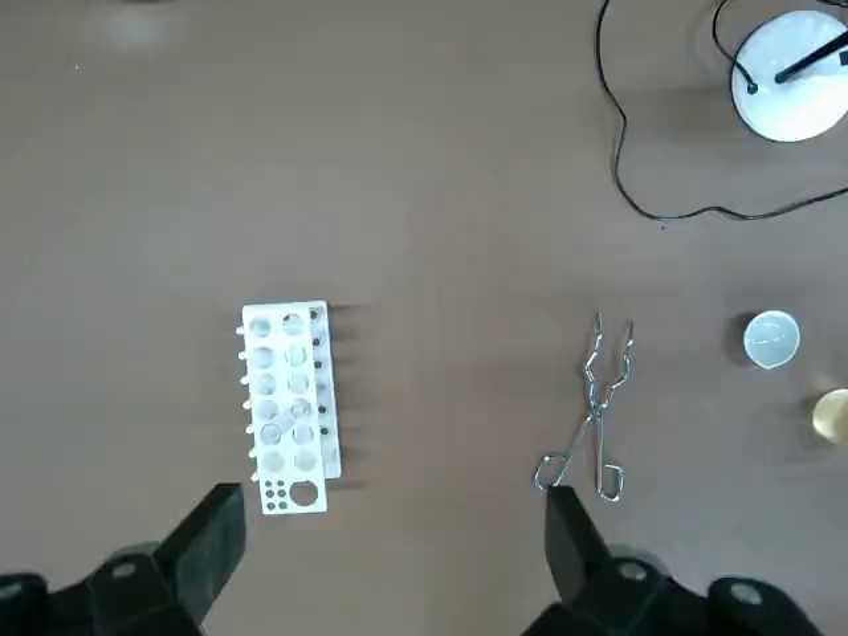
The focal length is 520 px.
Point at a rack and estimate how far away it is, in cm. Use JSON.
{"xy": [288, 407], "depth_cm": 53.8}
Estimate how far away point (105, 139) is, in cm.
59.9
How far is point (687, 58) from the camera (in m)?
0.58
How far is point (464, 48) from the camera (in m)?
0.59
